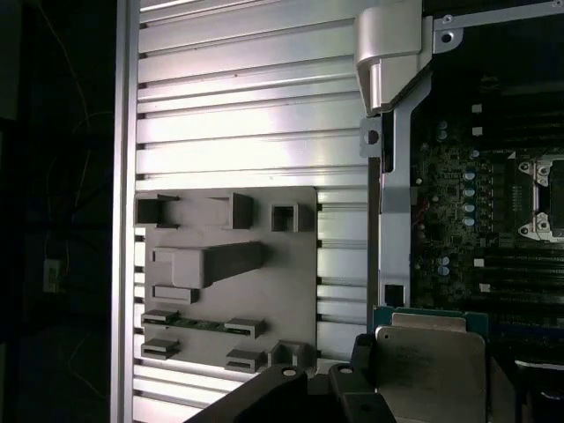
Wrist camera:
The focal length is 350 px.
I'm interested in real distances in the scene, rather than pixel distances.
Calculate the distance from the point at x=55, y=255 to the point at x=24, y=398.

Around 72.7 cm.

What is the distance between the camera and the point at x=323, y=116?

Around 33.5 cm.

Need depth of the point at x=61, y=353 from the camera.

Around 160.2 cm.

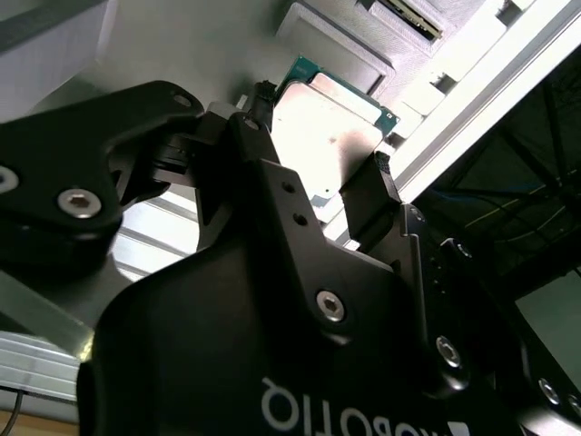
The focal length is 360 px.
Calculate the distance from the point at x=315, y=247 to the point at x=35, y=325.

Around 5.5 cm.

What is the distance between the camera and the point at x=35, y=325?

Around 6.2 cm.

Need depth of the point at x=315, y=247 from the camera.

Around 8.1 cm.

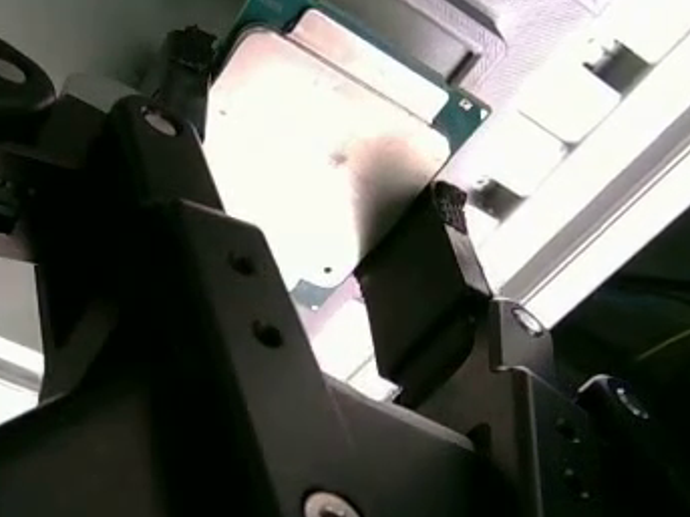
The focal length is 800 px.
Calculate the distance from the point at x=501, y=473 to the point at x=151, y=81.

Around 9.4 cm.

What is the distance between the camera and the point at x=666, y=117?

Around 19.8 cm.

Need depth of the point at x=268, y=304 from the camera.

Around 9.0 cm.

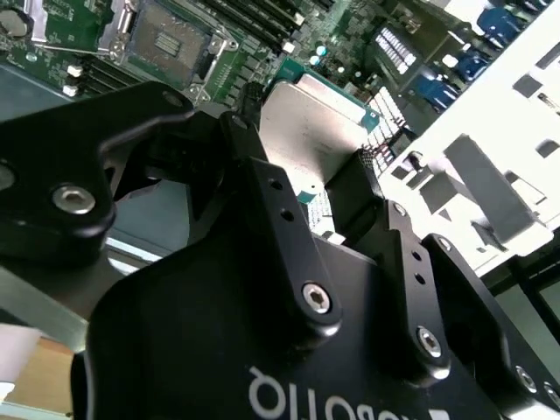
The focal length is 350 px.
Calculate the distance from the point at x=513, y=234 to the point at x=72, y=89.

Around 38.7 cm.

What is the distance between the camera and the point at x=500, y=192?

Around 29.8 cm.

Need depth of the point at x=87, y=140 from the camera.

Around 7.6 cm.

